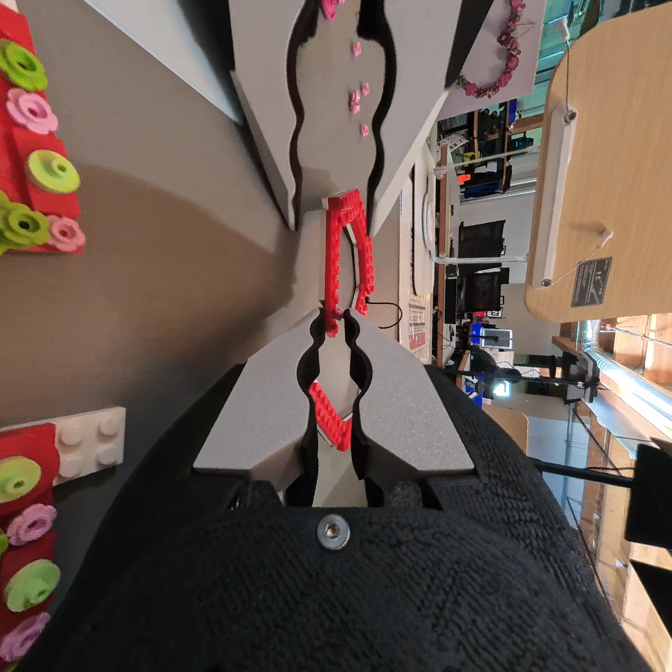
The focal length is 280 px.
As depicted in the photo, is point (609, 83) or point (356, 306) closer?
point (356, 306)

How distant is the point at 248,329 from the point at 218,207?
0.051 metres

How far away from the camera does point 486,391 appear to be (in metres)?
3.240

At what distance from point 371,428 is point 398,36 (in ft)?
0.406

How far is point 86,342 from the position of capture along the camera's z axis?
76 mm

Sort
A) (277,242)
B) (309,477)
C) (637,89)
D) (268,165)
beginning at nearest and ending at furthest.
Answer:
(268,165)
(277,242)
(309,477)
(637,89)

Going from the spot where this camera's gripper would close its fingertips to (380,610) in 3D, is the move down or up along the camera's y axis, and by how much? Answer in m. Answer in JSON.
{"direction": "down", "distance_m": 0.054}

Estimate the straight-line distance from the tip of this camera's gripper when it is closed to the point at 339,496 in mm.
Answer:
152

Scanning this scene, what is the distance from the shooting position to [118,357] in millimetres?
83

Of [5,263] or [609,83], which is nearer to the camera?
[5,263]

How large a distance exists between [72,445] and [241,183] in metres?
0.109

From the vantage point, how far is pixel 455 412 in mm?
78

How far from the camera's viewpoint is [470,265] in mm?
2574

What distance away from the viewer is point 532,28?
1.124ft

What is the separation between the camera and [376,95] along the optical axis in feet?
0.828

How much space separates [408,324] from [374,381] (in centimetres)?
30.9

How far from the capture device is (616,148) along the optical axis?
330 mm

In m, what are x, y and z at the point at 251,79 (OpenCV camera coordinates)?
(-0.030, -0.091, 0.100)

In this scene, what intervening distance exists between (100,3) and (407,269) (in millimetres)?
335

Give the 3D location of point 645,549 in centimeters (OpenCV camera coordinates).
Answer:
(467.6, 323.1, 426.4)

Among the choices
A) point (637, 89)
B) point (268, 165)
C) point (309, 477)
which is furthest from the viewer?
point (637, 89)

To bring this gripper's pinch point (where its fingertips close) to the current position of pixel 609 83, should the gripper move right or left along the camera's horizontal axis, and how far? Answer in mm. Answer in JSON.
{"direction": "right", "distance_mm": 297}

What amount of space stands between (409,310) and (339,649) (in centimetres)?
37.4

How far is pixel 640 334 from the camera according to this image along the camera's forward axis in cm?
460.9

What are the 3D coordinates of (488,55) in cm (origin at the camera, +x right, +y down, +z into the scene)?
(20.1, -36.9, 37.1)

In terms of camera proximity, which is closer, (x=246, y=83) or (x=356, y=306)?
(x=246, y=83)

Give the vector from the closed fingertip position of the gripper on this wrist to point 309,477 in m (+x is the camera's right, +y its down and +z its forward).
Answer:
(-0.016, 0.102, 0.023)
